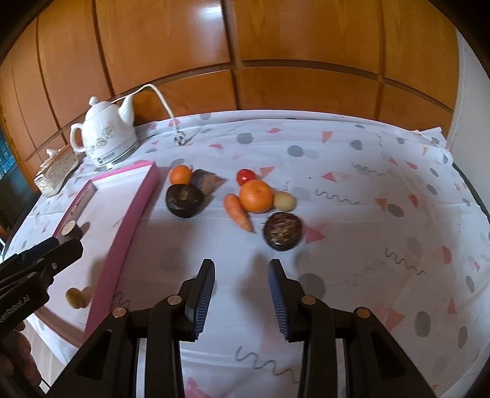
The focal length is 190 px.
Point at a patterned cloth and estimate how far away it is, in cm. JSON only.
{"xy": [395, 241], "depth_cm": 17.8}
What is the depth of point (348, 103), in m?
0.37
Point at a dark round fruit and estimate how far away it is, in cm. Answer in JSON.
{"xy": [283, 228], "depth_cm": 18.5}
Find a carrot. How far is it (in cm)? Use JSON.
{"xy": [232, 205], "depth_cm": 22.1}
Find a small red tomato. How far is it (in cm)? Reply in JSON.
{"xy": [245, 174], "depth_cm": 25.4}
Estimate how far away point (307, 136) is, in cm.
33.0
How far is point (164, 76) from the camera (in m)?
0.37
